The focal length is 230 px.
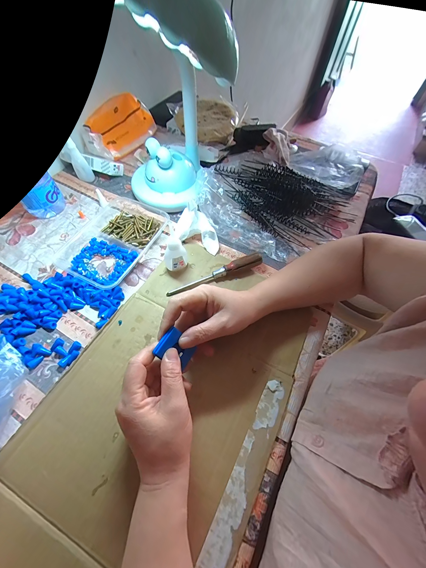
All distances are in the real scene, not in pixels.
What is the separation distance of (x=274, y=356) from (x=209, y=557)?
0.661ft

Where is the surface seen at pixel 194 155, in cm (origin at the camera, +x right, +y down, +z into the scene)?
(-3.5, -24.6, 43.7)

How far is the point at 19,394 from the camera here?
269 millimetres

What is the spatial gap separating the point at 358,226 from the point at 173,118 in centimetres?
49.6

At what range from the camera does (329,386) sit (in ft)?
0.849

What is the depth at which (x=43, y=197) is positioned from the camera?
15.47 inches

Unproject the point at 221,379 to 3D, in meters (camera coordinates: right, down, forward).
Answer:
(0.011, 0.118, 0.285)

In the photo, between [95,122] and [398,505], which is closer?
[398,505]

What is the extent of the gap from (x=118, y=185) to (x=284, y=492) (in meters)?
0.547

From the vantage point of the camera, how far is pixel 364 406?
0.218 meters

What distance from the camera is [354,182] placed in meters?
0.472

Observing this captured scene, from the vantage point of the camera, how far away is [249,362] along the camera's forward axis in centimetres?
29.9

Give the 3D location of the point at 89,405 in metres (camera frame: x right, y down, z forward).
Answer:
(-0.142, 0.140, 0.265)

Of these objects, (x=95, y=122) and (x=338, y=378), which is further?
(x=95, y=122)

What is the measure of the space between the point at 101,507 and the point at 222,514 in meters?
0.118

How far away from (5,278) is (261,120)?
8.405ft

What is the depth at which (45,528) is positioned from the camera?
21.3 centimetres

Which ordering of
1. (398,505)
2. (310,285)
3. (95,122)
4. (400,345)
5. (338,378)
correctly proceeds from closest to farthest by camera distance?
1. (398,505)
2. (400,345)
3. (338,378)
4. (310,285)
5. (95,122)

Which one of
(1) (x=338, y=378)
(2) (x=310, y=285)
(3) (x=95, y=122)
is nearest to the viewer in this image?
(1) (x=338, y=378)

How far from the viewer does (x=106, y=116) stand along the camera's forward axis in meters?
0.493

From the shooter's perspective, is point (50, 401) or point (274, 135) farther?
point (274, 135)

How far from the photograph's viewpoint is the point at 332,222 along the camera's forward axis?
0.437 meters

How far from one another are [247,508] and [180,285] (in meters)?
0.266
